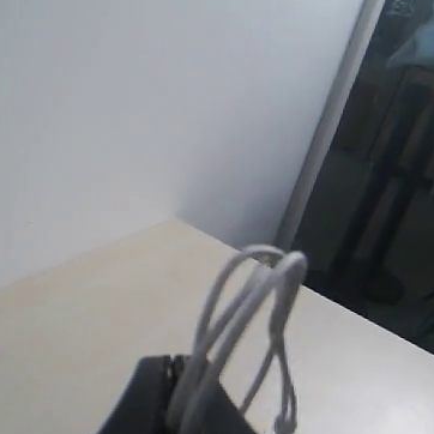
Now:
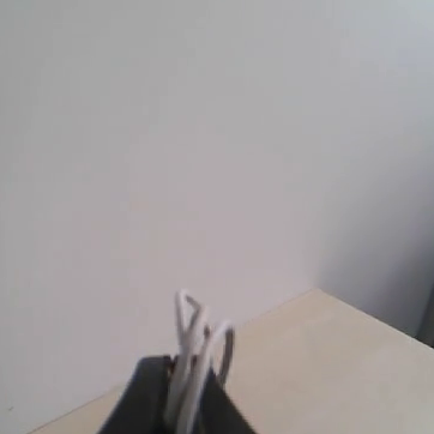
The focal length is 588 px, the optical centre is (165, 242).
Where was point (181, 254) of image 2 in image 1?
[45, 162]
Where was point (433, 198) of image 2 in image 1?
[283, 143]
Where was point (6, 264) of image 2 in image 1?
out of view
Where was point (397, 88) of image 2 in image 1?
[258, 24]
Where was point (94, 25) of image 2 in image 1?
out of view
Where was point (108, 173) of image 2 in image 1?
out of view
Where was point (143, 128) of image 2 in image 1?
[6, 10]
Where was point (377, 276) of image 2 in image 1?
[230, 213]
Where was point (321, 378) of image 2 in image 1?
[178, 294]
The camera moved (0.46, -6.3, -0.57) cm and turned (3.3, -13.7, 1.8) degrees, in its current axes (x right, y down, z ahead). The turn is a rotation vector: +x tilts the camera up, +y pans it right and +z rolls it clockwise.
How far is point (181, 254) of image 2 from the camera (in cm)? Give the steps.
Same point in image 1: (45, 162)
Lens distortion: small
Without the rotation = (45, 162) rotated by (-3.3, 13.7, -1.8) degrees = (186, 199)
Parallax in y = 199 − 254 = -55 px
Pixels from centre = 199 − 242 = -43 px
Depth = (focal length × move down − pixels from centre × move ahead) / parallax = (588 × (-6.3) − (-43) × (-0.57)) / (-55) = (-3704.4 − 24.51) / (-55) = -3728.91 / (-55) = 67.8 cm
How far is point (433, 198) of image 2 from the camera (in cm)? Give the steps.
Same point in image 1: (283, 143)
Lens distortion: small
Without the rotation = (283, 143) rotated by (-3.3, 13.7, -1.8) degrees = (435, 165)
Parallax in y = 165 − 198 = -33 px
Pixels from centre = 165 − 242 = -77 px
Depth = (focal length × move down − pixels from centre × move ahead) / parallax = (588 × (-6.3) − (-77) × (-0.57)) / (-33) = (-3704.4 − 43.89) / (-33) = -3748.29 / (-33) = 113.6 cm
